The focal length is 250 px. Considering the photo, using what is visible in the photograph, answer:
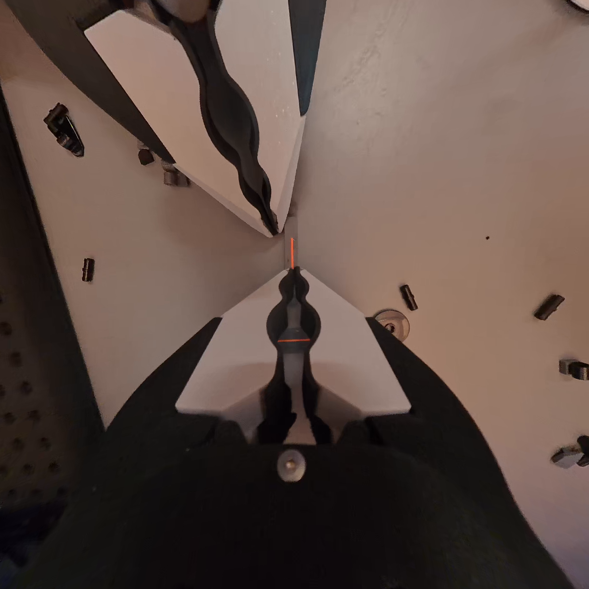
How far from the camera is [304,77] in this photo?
0.301 feet

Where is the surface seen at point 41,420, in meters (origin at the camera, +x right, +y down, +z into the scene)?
(-0.181, 0.090, 0.177)

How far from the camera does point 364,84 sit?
0.140 meters

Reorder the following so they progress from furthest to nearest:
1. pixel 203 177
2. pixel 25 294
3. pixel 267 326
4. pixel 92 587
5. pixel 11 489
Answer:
1. pixel 11 489
2. pixel 25 294
3. pixel 203 177
4. pixel 267 326
5. pixel 92 587

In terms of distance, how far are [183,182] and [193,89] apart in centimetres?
8.0

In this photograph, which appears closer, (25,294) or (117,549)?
(117,549)

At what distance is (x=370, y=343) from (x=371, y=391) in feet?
0.063

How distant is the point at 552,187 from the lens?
0.137 m

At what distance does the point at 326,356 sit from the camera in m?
0.079

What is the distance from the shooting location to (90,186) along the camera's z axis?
0.550 feet

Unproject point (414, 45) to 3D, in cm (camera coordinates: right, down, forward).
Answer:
(6.5, -13.5, 13.4)

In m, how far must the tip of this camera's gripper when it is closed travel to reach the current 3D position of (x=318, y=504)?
0.120

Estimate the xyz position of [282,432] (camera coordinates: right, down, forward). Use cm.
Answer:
(-0.9, 10.0, 17.9)

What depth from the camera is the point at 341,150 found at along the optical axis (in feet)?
0.482

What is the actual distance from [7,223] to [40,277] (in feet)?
0.125

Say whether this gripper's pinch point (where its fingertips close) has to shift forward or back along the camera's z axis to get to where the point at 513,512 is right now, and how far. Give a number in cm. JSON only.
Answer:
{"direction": "back", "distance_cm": 10.6}

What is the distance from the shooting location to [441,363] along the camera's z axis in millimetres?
159

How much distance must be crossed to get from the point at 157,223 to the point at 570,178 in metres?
0.246

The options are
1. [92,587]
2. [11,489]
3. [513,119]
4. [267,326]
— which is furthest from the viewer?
[11,489]

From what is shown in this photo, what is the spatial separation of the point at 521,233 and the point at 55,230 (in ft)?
0.992

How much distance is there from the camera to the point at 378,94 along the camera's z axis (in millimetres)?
140

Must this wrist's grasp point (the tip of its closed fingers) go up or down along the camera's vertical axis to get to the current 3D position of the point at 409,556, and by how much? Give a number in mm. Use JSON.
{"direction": "down", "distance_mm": 56}

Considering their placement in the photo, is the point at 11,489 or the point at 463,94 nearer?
the point at 463,94

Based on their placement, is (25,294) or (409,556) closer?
(409,556)

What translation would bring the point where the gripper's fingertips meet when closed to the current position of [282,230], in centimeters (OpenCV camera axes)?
(-0.8, -2.6, 0.6)

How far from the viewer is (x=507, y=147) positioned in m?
0.137

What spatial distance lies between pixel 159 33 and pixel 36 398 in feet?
0.756
